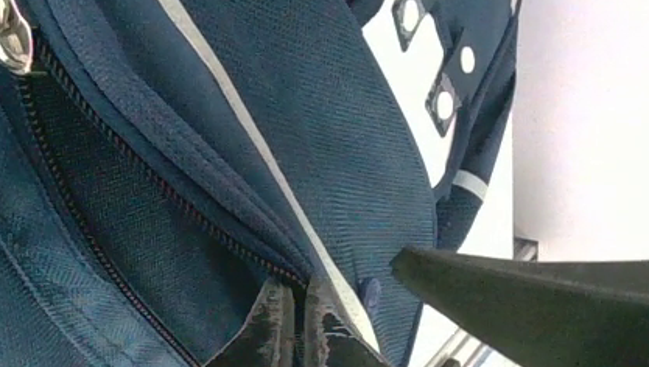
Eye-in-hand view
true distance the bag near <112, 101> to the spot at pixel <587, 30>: 0.609 m
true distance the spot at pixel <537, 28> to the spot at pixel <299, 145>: 0.515 m
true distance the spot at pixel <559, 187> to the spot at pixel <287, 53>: 0.574 m
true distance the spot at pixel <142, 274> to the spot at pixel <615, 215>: 0.648 m
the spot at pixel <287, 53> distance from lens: 0.231 m
